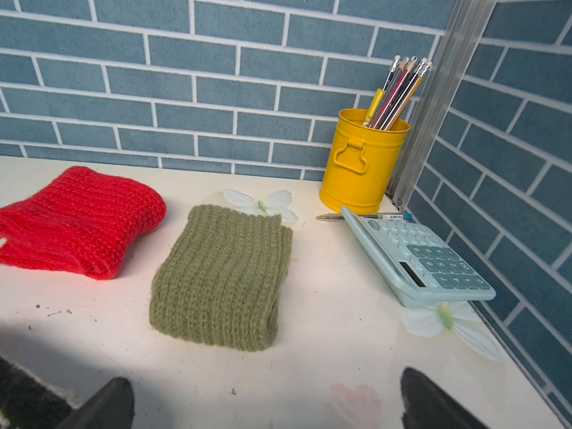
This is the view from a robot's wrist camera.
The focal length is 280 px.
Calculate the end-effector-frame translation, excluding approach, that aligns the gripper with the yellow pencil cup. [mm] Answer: Correction is 136 mm right and 10 mm up.
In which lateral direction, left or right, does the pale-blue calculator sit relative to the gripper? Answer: Confirmed: right.
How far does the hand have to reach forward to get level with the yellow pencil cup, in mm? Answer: Something like 294 mm.
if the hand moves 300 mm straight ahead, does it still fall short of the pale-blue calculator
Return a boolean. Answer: false
